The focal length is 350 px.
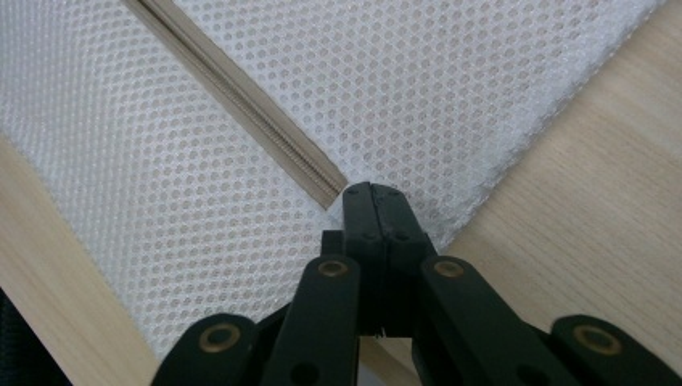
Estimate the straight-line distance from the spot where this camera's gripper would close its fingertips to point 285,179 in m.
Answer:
0.030

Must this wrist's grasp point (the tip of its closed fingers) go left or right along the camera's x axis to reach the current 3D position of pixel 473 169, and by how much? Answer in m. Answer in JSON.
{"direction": "right", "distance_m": 0.031}

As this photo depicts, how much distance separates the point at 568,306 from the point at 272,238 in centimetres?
9.1

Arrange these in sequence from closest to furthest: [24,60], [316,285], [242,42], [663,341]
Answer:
[316,285]
[663,341]
[242,42]
[24,60]

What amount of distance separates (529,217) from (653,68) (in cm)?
5.5

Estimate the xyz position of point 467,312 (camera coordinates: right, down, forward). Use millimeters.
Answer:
(21, 20, 57)

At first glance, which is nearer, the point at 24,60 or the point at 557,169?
the point at 557,169

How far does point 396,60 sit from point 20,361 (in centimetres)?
20.4

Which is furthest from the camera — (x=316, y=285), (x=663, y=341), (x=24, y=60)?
(x=24, y=60)

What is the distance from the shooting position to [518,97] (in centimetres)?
10.5

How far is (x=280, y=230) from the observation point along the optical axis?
116mm

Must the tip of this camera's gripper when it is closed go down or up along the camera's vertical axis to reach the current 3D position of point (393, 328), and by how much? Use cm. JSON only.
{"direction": "down", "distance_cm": 2.3}

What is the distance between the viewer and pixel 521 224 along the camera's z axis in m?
0.103

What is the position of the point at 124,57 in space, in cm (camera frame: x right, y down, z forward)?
(-8.5, -5.4, 13.7)

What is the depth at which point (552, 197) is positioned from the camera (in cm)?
10.2

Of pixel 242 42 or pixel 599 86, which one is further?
pixel 242 42

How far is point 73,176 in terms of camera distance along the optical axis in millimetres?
137

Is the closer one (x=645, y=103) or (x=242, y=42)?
(x=645, y=103)

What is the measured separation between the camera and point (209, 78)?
128 mm

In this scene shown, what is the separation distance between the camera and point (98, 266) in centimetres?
13.1

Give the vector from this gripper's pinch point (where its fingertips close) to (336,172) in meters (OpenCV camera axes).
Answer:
(-0.010, -0.013, 0.002)

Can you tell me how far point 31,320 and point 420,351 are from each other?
0.496 ft

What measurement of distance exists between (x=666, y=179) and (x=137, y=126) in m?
0.173

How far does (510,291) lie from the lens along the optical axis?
10.1cm

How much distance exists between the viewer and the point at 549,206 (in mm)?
102

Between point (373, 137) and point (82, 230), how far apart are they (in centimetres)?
11.7

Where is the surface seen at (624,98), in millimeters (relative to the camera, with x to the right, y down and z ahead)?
(82, -27, 100)
